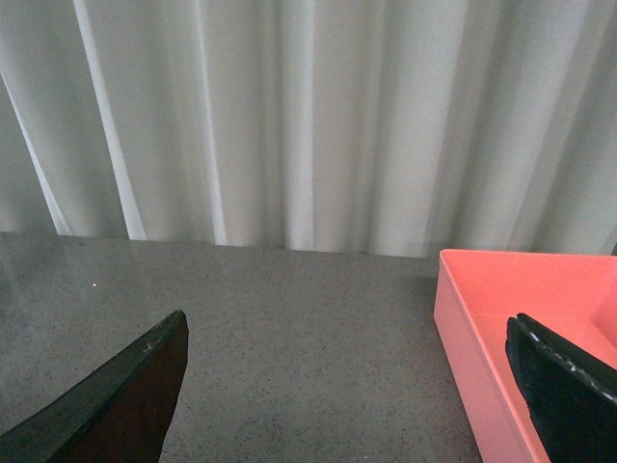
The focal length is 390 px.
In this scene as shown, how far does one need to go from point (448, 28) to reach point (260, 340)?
468 millimetres

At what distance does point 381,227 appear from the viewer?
67.1 centimetres

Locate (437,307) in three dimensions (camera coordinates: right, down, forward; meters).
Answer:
(0.173, 0.095, 0.515)

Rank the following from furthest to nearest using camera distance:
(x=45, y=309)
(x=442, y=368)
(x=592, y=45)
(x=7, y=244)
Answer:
(x=7, y=244) > (x=45, y=309) > (x=592, y=45) > (x=442, y=368)

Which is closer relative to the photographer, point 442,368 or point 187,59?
point 442,368

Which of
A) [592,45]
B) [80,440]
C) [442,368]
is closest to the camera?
[80,440]

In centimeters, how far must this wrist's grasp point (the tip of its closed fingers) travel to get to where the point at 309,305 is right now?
46.3

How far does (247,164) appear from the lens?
0.640m

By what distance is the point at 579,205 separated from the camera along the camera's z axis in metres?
0.609

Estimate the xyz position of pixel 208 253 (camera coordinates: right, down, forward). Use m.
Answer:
(-0.176, 0.029, 0.676)

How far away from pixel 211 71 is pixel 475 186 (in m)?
0.451

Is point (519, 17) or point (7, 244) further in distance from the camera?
point (7, 244)

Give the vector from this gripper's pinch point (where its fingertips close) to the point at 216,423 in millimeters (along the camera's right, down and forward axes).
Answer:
(-103, 171, 293)

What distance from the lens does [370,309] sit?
54.9 centimetres

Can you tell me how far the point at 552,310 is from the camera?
0.532m

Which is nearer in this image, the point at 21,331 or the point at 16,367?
the point at 16,367

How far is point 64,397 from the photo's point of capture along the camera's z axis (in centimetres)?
6.9

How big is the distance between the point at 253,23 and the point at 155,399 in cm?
56.8

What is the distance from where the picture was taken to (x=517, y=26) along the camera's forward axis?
0.507m

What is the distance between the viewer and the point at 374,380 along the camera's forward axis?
441mm

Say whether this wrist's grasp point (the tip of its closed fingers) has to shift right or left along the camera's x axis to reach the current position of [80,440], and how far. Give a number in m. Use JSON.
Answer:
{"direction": "left", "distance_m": 0.045}

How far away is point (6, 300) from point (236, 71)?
0.479 meters

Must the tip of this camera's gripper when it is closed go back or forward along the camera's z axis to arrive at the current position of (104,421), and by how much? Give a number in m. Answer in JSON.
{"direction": "back", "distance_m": 0.033}

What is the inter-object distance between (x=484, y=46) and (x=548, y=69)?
8.8cm

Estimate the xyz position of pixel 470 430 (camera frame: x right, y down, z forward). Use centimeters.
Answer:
(16.4, 19.7, 38.6)

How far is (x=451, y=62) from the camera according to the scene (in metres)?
0.507

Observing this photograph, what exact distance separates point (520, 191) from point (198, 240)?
1.876 ft
